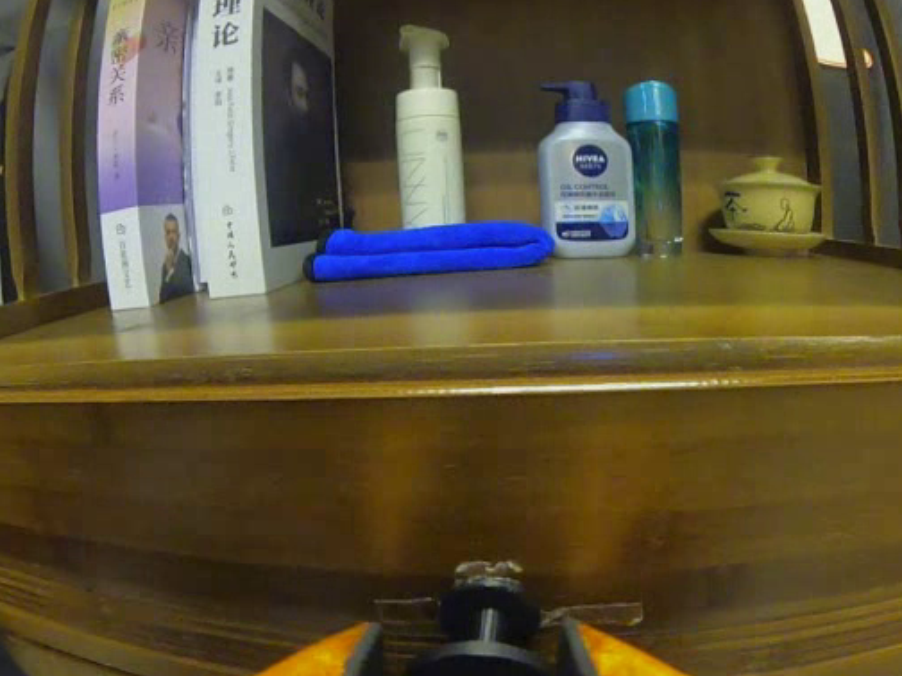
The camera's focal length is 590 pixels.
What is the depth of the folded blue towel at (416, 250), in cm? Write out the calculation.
Real size ≈ 13.3 cm
Endpoints: (312, 257), (554, 241)
Apparent size = √((554 - 312)² + (257 - 241)²) = 243 px
Depth = focal length × real size / apparent size = 590 × 13.3 / 243 = 32.3 cm
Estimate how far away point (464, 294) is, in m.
0.23
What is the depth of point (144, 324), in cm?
21.8
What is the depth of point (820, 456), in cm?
13.5
